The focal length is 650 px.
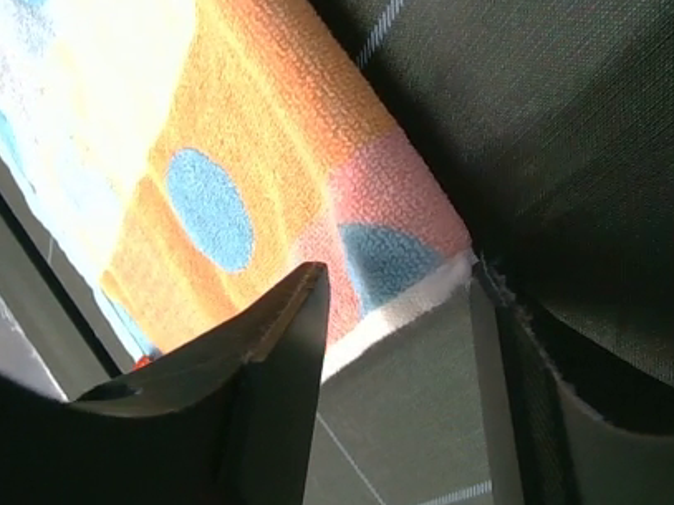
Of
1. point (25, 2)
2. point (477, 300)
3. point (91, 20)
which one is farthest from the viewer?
point (25, 2)

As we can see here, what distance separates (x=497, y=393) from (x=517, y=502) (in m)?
0.025

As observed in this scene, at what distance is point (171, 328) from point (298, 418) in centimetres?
18.3

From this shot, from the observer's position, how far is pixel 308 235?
0.176 metres

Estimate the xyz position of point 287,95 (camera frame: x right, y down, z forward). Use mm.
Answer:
(-11, -36, 150)

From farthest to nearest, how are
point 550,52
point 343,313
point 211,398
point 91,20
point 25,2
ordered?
point 25,2, point 91,20, point 343,313, point 550,52, point 211,398

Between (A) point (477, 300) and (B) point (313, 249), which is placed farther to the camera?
(B) point (313, 249)

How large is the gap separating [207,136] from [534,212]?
10.5 centimetres

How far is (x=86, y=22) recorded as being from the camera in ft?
0.731

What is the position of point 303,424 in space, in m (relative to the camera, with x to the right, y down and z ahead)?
(-0.006, 0.031, 0.123)

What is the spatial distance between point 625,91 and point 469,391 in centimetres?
9.5

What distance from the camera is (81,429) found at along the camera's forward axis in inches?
1.86

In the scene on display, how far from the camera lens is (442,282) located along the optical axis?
15.0cm

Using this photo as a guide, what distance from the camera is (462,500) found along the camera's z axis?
0.199 metres

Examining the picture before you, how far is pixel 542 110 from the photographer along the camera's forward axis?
119 millimetres

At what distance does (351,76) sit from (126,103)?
0.363ft

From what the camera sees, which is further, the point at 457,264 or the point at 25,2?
the point at 25,2

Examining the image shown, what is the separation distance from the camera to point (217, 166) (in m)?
0.200

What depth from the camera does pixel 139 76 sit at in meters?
0.212

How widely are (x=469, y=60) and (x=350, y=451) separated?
15.8 cm

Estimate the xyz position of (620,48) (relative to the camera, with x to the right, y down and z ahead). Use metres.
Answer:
(0.048, -0.034, 0.103)

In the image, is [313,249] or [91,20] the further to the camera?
[91,20]

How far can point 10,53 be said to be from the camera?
11.27 inches
